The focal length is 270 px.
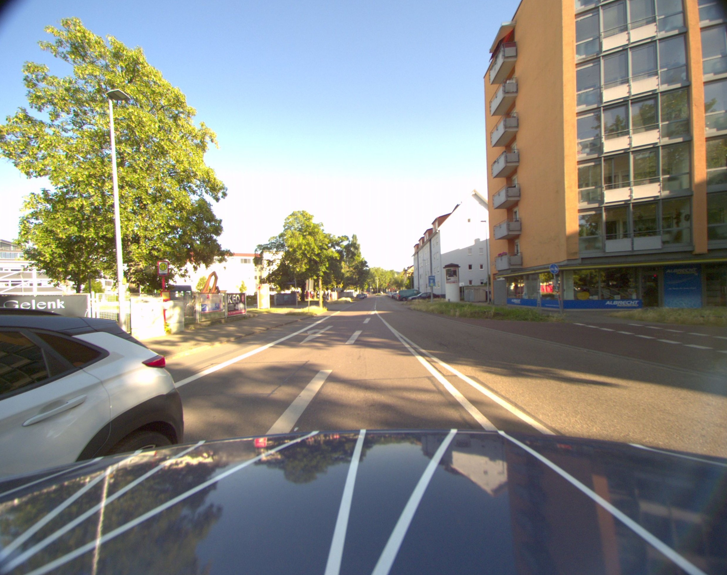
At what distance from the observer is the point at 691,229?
13.7 meters

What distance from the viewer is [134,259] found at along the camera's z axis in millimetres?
11511

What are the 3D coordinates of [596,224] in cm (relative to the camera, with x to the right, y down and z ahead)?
(1406, -379, 1635)

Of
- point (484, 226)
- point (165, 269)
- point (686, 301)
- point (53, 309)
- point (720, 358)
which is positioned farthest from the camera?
point (484, 226)

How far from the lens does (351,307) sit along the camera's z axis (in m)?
32.8

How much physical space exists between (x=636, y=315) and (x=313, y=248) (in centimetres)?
2152

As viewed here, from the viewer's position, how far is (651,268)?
50.1 ft

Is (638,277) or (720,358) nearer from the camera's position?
(720,358)

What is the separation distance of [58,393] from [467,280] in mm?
50108

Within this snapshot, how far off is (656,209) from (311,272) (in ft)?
78.4

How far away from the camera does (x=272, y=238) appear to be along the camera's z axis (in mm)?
42617

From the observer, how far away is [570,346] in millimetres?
7972

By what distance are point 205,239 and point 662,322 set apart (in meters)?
21.7

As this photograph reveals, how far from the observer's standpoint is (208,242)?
49.0 ft

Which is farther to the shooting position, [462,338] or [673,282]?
[673,282]

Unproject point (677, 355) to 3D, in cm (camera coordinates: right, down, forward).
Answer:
(800, 173, 681)

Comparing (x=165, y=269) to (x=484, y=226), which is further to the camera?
(x=484, y=226)

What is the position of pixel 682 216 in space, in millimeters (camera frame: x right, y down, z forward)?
(16779, -3730, 14271)

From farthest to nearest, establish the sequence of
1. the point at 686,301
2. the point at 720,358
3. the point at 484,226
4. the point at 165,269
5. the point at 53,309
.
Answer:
1. the point at 484,226
2. the point at 686,301
3. the point at 165,269
4. the point at 53,309
5. the point at 720,358

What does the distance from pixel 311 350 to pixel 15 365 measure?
703cm

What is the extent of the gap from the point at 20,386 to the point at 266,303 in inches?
1083

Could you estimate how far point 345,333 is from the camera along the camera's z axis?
37.7ft

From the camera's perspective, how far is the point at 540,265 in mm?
19245
